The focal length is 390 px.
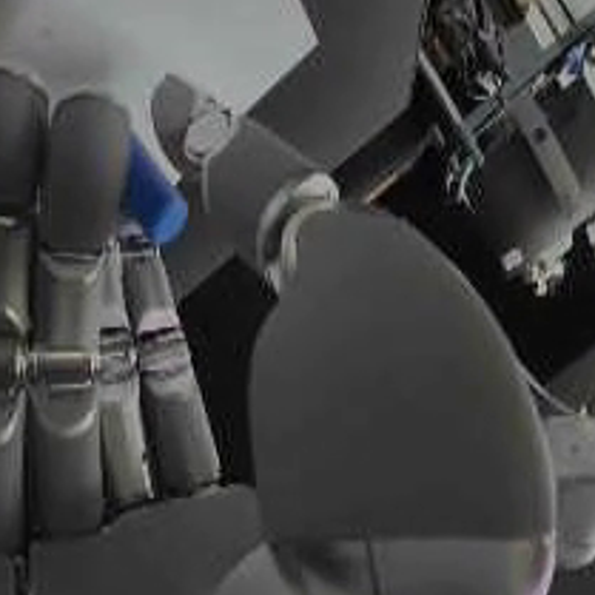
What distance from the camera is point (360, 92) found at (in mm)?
332

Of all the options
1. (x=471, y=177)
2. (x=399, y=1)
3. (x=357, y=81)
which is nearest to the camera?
(x=399, y=1)

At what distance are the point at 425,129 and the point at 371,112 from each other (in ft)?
3.26

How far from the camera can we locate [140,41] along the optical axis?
10.6cm

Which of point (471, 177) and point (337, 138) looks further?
point (471, 177)

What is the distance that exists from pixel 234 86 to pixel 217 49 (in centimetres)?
3.6

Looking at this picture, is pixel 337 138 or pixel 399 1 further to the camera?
pixel 337 138

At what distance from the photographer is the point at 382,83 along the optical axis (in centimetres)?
35.8

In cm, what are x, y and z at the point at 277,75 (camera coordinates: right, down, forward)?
(-0.8, -9.8, 19.8)

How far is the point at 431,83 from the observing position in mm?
970

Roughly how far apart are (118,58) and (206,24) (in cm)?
3.6

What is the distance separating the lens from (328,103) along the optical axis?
304 millimetres

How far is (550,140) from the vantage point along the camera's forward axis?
944 millimetres

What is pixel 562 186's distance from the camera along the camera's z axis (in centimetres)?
96.3

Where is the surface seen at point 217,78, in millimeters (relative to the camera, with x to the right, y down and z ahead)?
(-34, -79, 158)

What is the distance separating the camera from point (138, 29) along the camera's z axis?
10.1 cm

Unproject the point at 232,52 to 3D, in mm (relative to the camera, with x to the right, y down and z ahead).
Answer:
(-26, -84, 149)

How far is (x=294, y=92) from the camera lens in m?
0.24

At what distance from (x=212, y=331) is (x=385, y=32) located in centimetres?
139.0

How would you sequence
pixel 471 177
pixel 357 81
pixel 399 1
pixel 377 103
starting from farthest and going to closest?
pixel 471 177, pixel 377 103, pixel 357 81, pixel 399 1

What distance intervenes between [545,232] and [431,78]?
1.634 feet

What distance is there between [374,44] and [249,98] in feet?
0.38

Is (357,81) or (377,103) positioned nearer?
(357,81)
